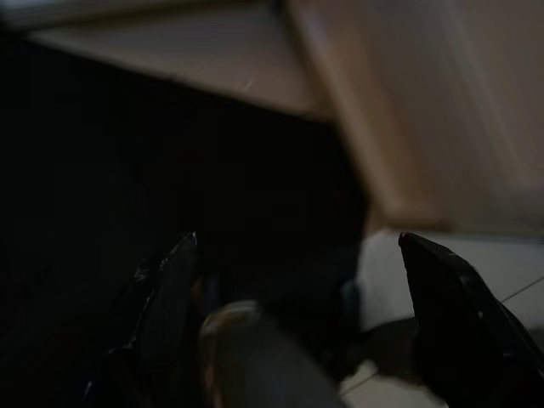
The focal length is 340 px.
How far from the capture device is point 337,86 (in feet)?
2.265

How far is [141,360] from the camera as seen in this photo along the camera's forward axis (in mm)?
67

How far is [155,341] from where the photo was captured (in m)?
0.074

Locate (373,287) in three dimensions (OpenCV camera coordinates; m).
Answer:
(0.212, 0.187, 0.751)

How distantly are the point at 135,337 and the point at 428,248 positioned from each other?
7.6cm

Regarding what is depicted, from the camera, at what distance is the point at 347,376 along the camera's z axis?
0.724 metres

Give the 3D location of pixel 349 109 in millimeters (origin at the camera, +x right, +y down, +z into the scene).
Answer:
(146, -187, 686)

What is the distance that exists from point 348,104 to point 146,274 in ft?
2.168

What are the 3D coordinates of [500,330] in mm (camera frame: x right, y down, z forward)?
(45, 26, 69)

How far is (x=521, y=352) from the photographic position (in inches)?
2.55

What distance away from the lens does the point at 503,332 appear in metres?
0.068

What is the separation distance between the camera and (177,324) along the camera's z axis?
86mm

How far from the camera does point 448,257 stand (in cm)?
8.7

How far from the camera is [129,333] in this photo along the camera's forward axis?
0.219 ft
